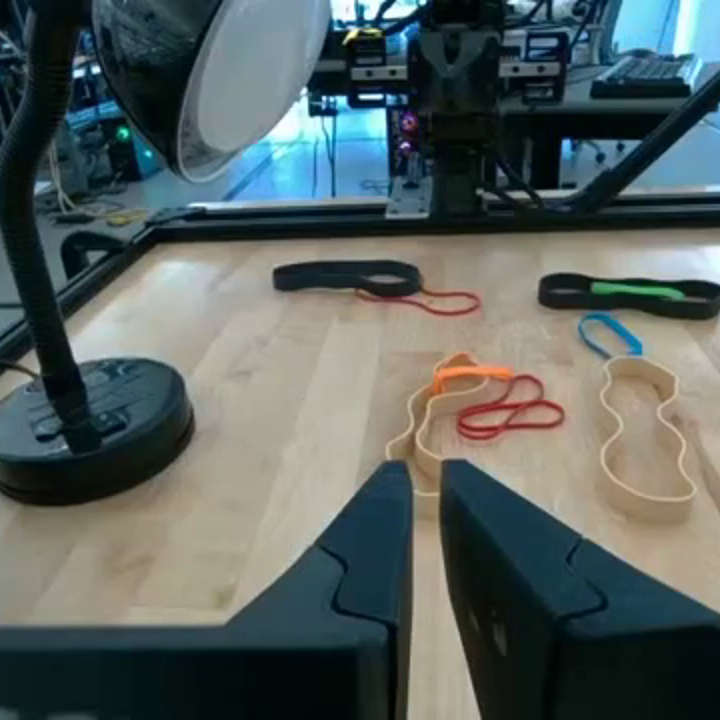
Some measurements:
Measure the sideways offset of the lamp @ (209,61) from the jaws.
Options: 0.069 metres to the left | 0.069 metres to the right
0.069 metres to the left
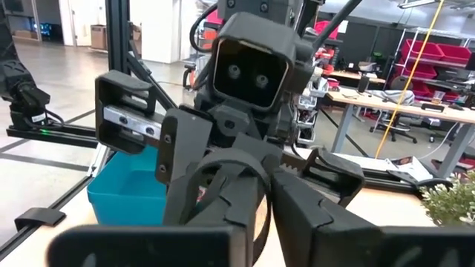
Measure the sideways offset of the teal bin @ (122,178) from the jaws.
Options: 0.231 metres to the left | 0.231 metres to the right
0.231 metres to the left
